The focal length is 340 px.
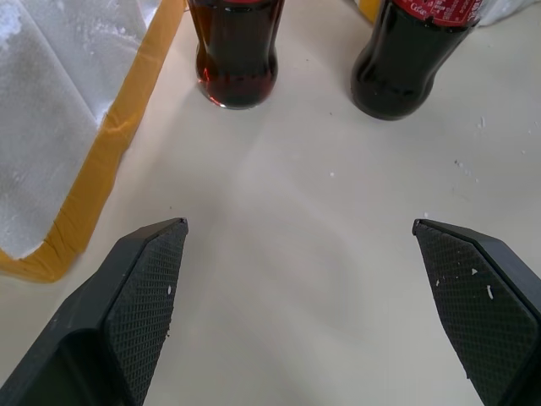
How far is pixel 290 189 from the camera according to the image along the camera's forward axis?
196mm

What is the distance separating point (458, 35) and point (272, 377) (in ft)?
0.650

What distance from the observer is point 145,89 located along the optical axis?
0.209 m

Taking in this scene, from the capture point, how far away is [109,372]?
0.198ft

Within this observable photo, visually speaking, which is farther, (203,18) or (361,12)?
(361,12)

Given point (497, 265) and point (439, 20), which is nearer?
point (497, 265)

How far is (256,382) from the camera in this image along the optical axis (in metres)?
0.150

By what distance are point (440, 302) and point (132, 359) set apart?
0.075 metres

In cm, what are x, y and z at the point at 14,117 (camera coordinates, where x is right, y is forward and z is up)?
(-9.5, 12.2, 3.2)

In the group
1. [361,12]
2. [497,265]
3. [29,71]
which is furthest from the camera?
[361,12]

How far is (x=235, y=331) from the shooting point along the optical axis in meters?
0.159

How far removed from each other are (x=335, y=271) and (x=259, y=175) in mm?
70

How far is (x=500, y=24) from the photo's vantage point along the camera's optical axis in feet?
0.918

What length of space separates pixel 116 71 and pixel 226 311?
138 millimetres

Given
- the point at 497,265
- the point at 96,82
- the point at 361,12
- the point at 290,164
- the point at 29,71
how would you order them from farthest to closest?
1. the point at 361,12
2. the point at 290,164
3. the point at 96,82
4. the point at 29,71
5. the point at 497,265

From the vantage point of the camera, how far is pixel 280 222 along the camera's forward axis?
0.610 ft

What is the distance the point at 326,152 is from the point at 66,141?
0.141 metres

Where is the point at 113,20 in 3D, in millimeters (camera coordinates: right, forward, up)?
(-79, 165, 93)

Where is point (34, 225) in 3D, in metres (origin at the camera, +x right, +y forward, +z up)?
(-0.099, 0.138, -0.008)

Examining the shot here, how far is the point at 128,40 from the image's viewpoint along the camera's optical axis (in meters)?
0.179

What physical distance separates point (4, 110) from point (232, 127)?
12.0 centimetres

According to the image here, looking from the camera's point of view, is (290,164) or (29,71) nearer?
(29,71)

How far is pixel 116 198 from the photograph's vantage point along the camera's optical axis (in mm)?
185
